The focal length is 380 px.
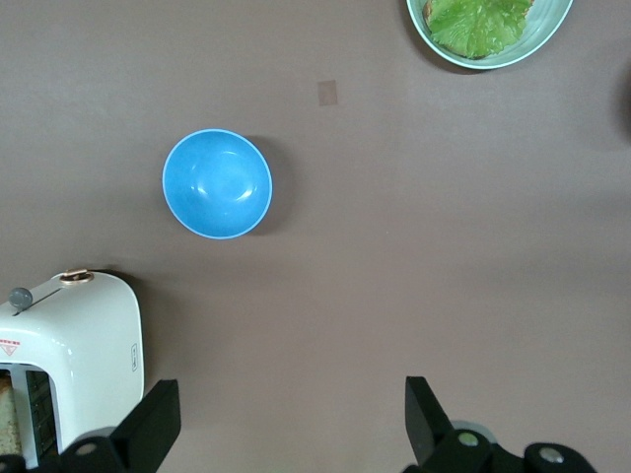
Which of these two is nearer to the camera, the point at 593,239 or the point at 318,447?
the point at 593,239

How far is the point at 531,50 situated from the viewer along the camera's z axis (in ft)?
1.504

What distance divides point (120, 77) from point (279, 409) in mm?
536

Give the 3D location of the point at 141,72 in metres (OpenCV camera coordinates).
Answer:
(-0.231, -0.220, 0.495)

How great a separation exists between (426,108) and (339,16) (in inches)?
6.27

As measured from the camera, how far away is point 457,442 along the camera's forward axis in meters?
0.102

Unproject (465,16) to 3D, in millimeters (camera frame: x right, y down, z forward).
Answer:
(172, -262, 442)

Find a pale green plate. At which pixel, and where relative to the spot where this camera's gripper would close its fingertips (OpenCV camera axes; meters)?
(552, 31), offset (0.290, -0.313, 0.288)

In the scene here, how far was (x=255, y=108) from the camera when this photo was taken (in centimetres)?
50.3

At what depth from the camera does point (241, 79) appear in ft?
1.621

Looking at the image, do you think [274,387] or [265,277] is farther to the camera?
[274,387]

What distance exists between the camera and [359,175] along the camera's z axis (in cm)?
52.0

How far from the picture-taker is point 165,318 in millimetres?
578

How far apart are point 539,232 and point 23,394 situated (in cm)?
68.1

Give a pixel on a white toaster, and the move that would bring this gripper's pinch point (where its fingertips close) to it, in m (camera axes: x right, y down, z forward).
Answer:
[69, 366], offset (-0.267, 0.078, 0.258)

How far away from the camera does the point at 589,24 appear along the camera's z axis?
0.470 m

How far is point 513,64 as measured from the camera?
482 millimetres

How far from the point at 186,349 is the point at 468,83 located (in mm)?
553

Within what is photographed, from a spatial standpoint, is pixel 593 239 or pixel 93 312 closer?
pixel 93 312
